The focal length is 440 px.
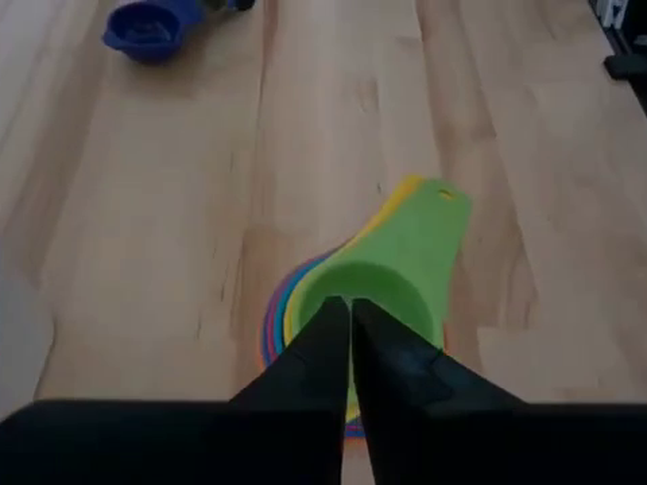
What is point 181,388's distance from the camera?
225 millimetres

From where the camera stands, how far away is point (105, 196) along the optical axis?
0.902ft

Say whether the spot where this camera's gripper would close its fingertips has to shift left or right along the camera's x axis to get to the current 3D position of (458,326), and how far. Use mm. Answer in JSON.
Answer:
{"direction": "right", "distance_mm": 74}

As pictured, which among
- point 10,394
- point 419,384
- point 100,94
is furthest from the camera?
point 100,94

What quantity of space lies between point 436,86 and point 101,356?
327 millimetres

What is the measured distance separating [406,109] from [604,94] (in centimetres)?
20.4

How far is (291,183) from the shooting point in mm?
303

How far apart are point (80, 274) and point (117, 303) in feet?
0.097

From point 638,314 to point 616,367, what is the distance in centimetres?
4.7

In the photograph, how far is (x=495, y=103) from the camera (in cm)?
38.0

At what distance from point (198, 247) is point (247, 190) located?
0.173 ft

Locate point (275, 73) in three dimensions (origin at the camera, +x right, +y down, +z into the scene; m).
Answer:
(-0.039, -0.139, 0.358)

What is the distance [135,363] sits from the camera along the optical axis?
0.227 m

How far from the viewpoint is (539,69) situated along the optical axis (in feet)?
1.358

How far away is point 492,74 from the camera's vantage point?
1.309ft

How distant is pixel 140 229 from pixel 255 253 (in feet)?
0.236

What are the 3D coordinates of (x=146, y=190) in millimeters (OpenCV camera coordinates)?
(-115, -34, 281)

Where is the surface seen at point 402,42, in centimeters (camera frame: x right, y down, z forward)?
(7.3, -18.5, 40.4)

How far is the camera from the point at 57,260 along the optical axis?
24.9 cm

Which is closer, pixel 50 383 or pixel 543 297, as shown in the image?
pixel 50 383

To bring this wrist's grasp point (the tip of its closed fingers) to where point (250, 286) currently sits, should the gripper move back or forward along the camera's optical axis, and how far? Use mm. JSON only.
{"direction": "forward", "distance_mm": 150}

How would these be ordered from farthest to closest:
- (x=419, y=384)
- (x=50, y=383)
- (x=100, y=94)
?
(x=100, y=94) → (x=50, y=383) → (x=419, y=384)

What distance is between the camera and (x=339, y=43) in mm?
390

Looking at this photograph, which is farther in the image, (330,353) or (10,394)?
(10,394)

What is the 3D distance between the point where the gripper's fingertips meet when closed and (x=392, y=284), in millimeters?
84

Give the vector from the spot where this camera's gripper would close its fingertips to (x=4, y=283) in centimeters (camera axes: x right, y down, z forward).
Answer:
(-13.8, -0.3, 6.3)
